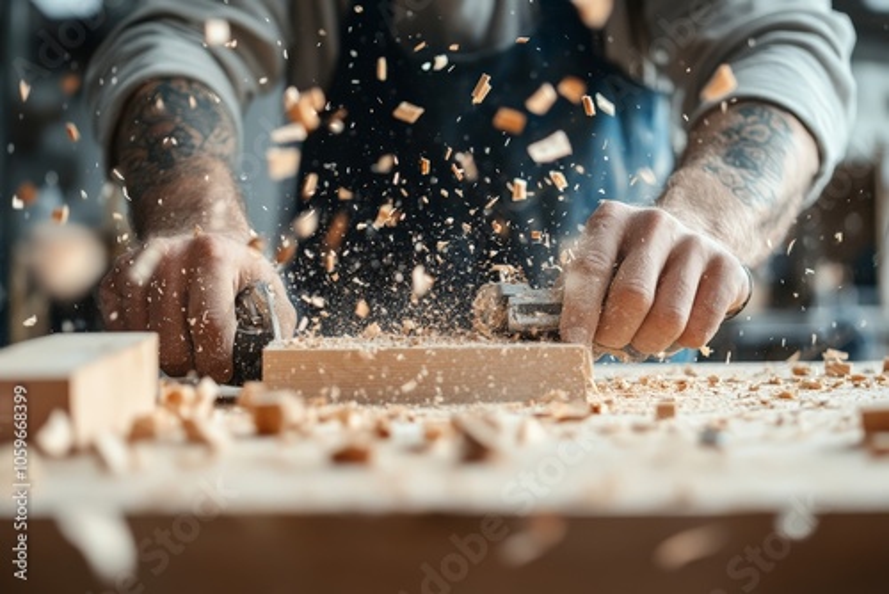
Judging from the image, how far is the spot at (232,322) from the spot at (776,166)?
1: 47.9 centimetres
2: 32.5 centimetres
1: 47.9 centimetres
Tell me: the wood chip at (276,411) or the wood block at (427,372), which is nearer the camera?
1: the wood chip
2: the wood block
1: the wood chip
how much further is the spot at (776,166) than the spot at (493,377) from the cam
1: 69.0 centimetres
2: 18.0 centimetres
3: 35.2 centimetres
4: 135.1 centimetres
3: 35.2 centimetres
